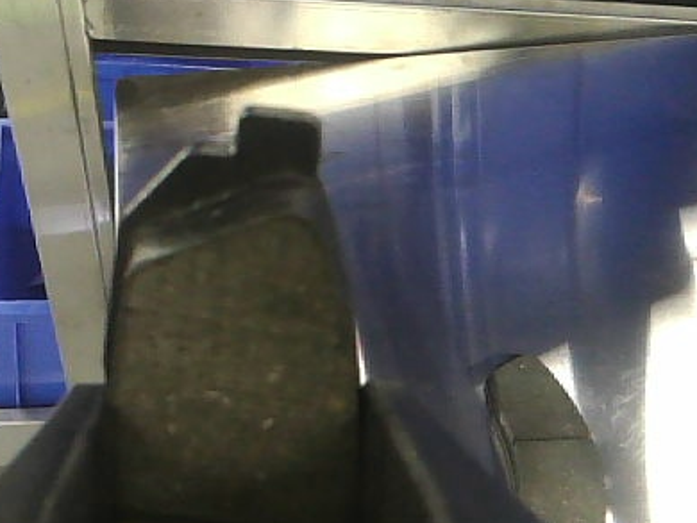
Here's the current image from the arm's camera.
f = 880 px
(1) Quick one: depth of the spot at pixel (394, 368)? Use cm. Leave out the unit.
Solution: 43.0
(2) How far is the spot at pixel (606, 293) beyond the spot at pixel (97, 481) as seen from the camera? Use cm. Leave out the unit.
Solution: 37.9
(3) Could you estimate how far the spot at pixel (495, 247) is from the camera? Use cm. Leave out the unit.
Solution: 50.3
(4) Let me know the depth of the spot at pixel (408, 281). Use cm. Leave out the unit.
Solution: 47.7
